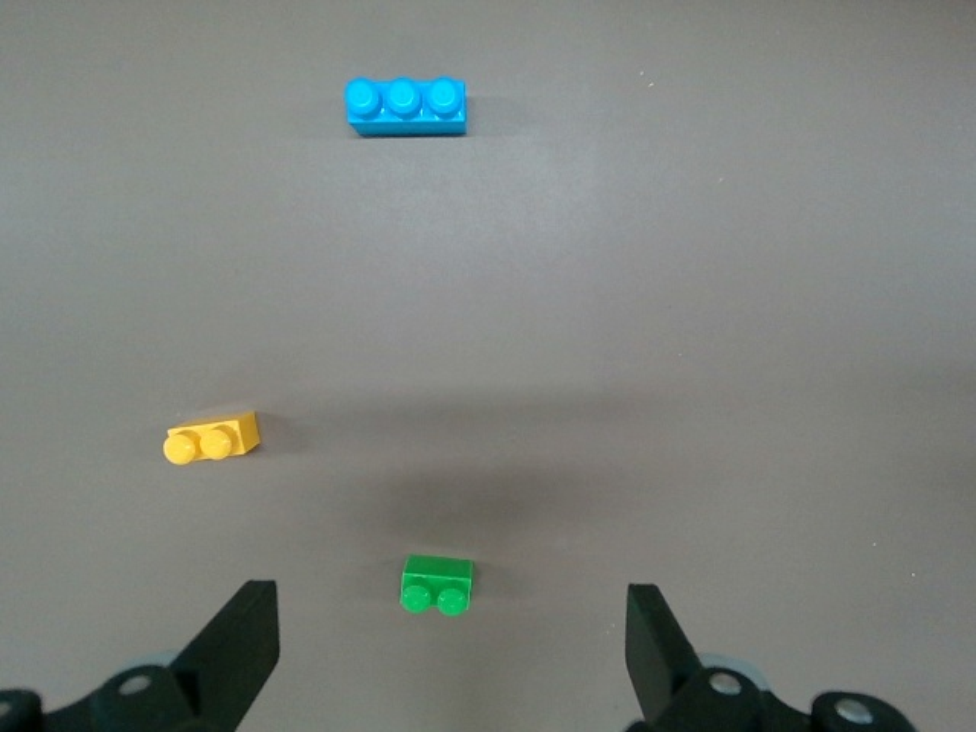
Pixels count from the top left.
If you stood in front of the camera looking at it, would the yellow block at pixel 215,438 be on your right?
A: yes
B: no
A: yes

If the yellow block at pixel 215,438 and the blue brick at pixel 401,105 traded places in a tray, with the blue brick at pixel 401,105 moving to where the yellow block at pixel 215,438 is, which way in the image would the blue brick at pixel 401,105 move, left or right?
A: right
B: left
B: left

